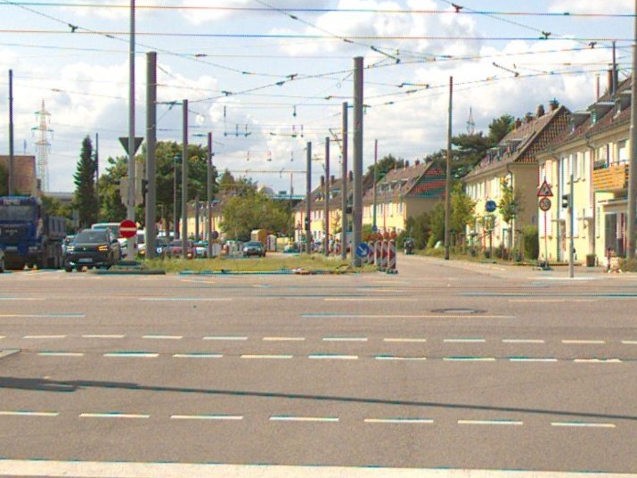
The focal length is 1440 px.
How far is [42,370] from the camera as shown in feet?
46.2

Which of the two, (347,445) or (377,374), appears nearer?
(347,445)

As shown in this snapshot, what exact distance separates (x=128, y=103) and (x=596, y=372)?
37611mm

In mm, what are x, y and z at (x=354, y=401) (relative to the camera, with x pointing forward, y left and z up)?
(11869, -300, -1270)

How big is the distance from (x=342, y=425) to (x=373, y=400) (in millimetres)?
1289

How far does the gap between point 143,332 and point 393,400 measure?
6.74 meters

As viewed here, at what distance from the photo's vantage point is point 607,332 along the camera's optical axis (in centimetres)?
1784

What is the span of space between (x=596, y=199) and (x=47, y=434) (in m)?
63.8

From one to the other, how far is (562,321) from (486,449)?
9.97 m

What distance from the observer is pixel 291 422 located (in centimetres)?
1078

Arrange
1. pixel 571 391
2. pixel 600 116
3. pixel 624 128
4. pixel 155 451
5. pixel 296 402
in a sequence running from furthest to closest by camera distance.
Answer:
pixel 600 116 > pixel 624 128 > pixel 571 391 > pixel 296 402 > pixel 155 451

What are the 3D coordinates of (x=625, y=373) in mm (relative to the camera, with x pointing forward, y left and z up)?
(13911, -3006, -1258)

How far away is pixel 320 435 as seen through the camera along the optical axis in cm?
1018

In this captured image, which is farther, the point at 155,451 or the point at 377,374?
the point at 377,374

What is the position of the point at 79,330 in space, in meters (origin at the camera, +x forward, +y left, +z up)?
(18.22, 2.91, -1.07)

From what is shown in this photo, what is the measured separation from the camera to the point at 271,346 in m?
16.2

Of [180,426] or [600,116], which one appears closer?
[180,426]

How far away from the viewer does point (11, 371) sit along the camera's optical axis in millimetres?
14001

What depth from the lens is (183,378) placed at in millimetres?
13495

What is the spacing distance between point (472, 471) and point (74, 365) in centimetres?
656

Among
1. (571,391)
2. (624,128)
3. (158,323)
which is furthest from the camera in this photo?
(624,128)

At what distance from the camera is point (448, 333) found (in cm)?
1782

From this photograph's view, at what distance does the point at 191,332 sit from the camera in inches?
698
